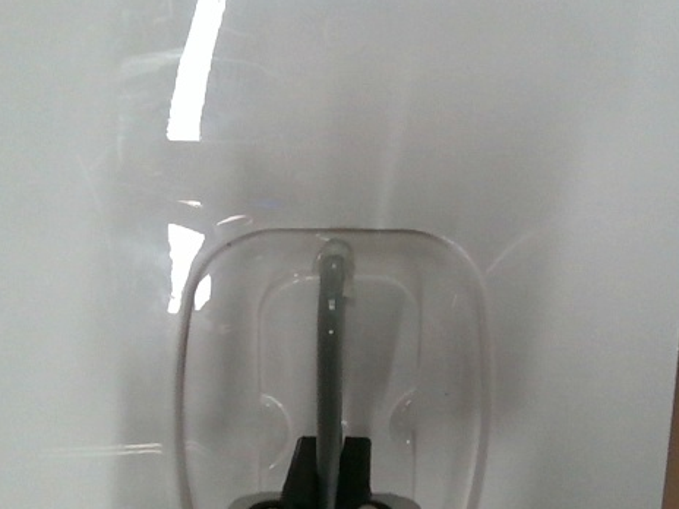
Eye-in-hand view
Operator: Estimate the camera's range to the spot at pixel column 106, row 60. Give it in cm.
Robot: 19.5 cm
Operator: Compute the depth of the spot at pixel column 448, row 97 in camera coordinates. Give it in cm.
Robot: 20.6 cm
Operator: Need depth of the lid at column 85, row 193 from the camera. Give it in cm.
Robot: 20.2 cm
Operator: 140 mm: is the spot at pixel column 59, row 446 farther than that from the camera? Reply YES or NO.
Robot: YES
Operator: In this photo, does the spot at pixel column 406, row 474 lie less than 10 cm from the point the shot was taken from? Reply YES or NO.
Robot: NO
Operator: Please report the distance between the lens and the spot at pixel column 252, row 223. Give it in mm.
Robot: 208 mm
